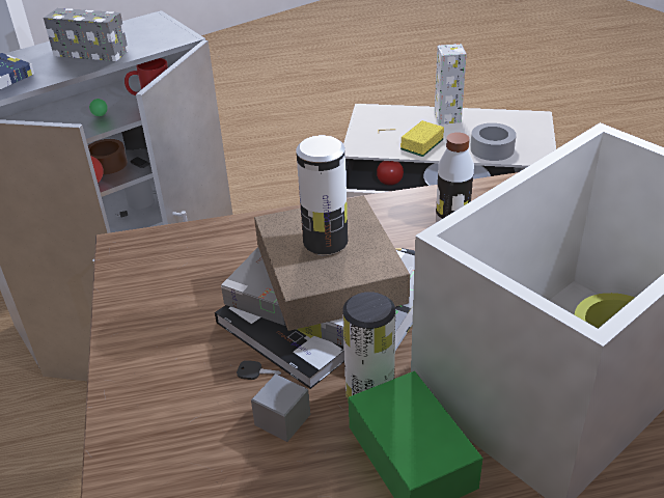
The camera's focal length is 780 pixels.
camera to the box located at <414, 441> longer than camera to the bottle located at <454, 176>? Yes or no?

No

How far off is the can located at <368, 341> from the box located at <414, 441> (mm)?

They're about 105 mm apart.

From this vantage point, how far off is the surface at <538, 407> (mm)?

Its depth is about 700 mm.

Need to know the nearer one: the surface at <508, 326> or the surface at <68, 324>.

The surface at <508, 326> is closer.

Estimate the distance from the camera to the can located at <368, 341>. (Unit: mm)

About 773 mm.

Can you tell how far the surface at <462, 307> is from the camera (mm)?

Approximately 721 mm.

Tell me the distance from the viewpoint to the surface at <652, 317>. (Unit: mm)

Looks like 659 mm.

